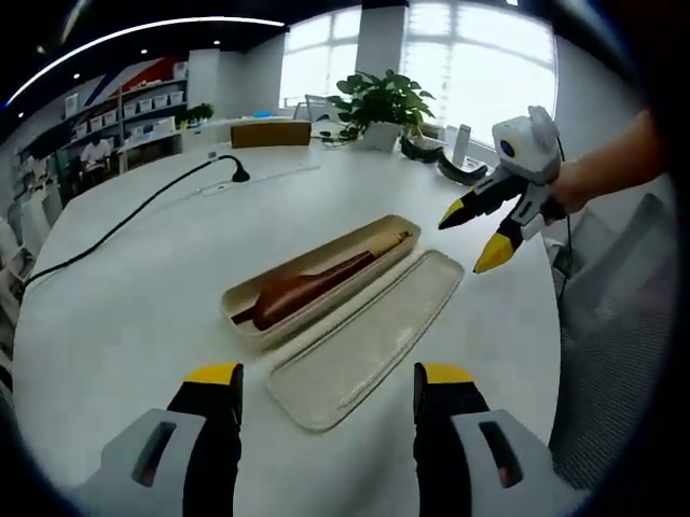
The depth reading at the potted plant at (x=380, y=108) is 0.735 m.
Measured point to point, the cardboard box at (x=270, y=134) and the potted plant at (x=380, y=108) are 0.432 m apart.
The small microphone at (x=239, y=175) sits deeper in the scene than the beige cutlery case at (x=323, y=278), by 0.204 m.
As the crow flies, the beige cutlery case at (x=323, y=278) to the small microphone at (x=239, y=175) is 0.331 m.
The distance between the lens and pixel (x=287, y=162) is 0.558 m.
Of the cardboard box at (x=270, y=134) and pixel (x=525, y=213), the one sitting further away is the cardboard box at (x=270, y=134).
